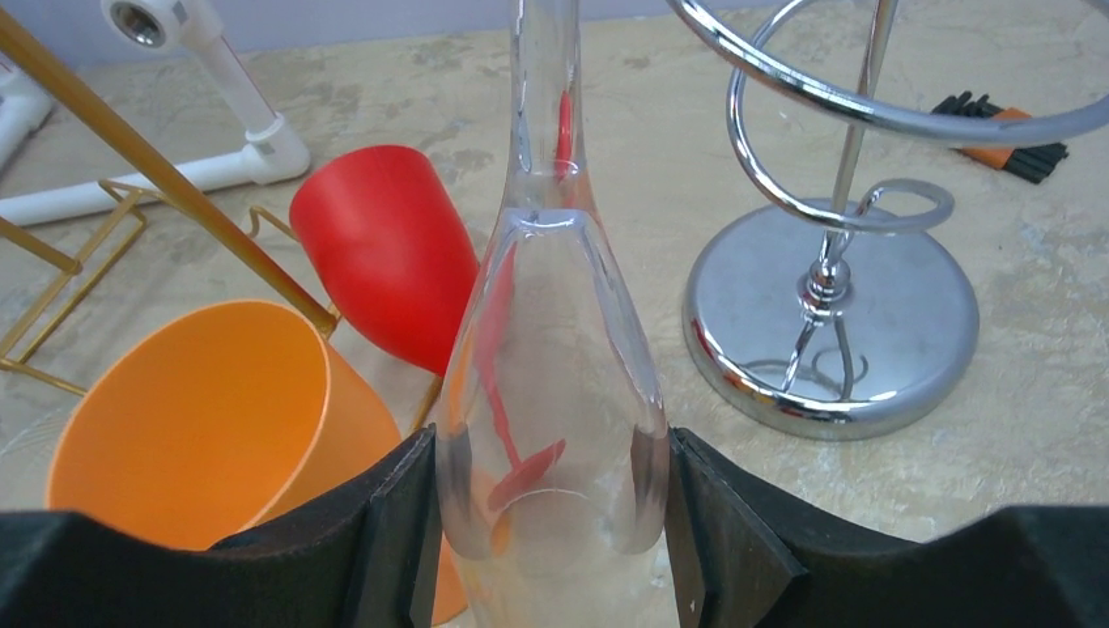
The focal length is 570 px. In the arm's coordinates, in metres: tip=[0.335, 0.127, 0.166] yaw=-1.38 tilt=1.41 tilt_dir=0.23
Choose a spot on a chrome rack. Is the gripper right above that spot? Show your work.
Chrome rack: pixel (904, 301)
Going straight down, the gripper lands at: (630, 549)
Error right in the image ≈ 0.150 m
Error up in the image ≈ 0.108 m
Image right, in the arm's axes = (cos(yaw), sin(yaw)) = (cos(-1.38), sin(-1.38)) = (0.190, -0.982)
Image up, in the arm's axes = (-sin(yaw), cos(yaw)) = (0.982, 0.190)
Move = error right × image right + error up × image up = 0.150 × (0.190, -0.982) + 0.108 × (0.982, 0.190) = (0.135, -0.127) m
Target = tip + move = (0.335, 0.127) + (0.135, -0.127) = (0.470, 0.000) m
Distance to move = √(0.135² + (-0.127)²) = 0.185 m
Lined up (within 0.02 m)? 0.185 ≥ 0.02, so no
